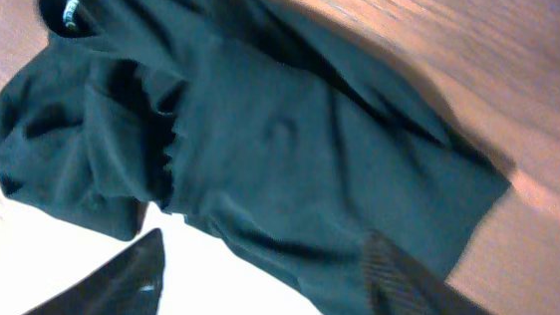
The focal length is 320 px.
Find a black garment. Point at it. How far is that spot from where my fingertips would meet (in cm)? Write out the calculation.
Where the fingertips would meet: at (264, 254), depth ≈ 9.5 cm
Black garment: at (302, 156), depth ≈ 22.1 cm
Ahead = object depth - fingertip depth = 22.1 - 9.5 = 12.6 cm
Right of the fingertips ≈ 2.6 cm
Down from the fingertips ≈ -2.1 cm
Total distance = sqrt(ahead^2 + right^2 + down^2) = sqrt(12.6^2 + 2.6^2 + (-2.1)^2) = 13.0 cm
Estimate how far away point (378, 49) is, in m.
0.229
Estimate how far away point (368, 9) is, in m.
0.228
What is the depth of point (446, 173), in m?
0.211
